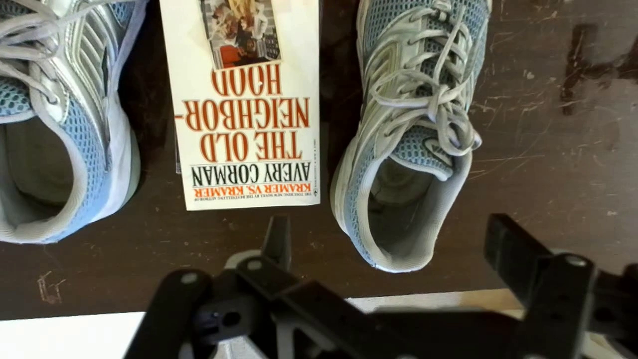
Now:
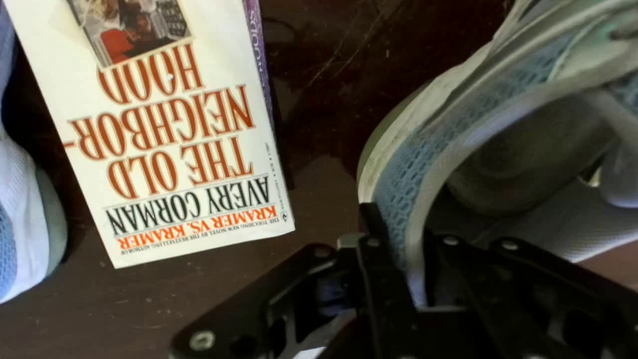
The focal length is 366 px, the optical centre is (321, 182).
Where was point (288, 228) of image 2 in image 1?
[315, 201]
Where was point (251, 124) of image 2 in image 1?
[307, 125]
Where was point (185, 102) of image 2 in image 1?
[266, 102]
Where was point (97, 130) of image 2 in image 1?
[201, 110]
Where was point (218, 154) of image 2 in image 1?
[280, 141]
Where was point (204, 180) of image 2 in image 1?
[266, 158]
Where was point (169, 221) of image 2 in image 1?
[234, 182]
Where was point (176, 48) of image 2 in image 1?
[269, 65]
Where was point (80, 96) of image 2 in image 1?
[195, 85]
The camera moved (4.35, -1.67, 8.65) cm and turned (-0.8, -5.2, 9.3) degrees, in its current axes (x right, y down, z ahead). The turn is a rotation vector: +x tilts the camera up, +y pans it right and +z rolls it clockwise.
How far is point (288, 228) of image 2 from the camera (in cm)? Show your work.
Match in image 1: (315, 201)
Lens distortion: small
With the camera's turn undone = (315, 201) rotated by (0.8, 5.2, -9.3) degrees = (351, 194)
Parallax in x = 351 - 288 = 63 px
Pixels from centre = 351 - 321 = 30 px
Depth = (focal length · move right - pixels from centre · move ahead) / parallax = (366 · 4.35 - 30 · 8.65) / 63 = (1592.1 - 259.5) / 63 = 1332.6 / 63 = 21.2 cm
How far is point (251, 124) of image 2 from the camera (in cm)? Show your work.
Match in image 1: (307, 125)
Lens distortion: small
With the camera's turn undone = (307, 125) rotated by (0.8, 5.2, -9.3) degrees = (331, 120)
Parallax in x = 331 - 251 = 80 px
Pixels from centre = 331 - 321 = 10 px
Depth = (focal length · move right - pixels from centre · move ahead) / parallax = (366 · 4.35 - 10 · 8.65) / 80 = (1592.1 - 86.5) / 80 = 1505.6 / 80 = 18.8 cm
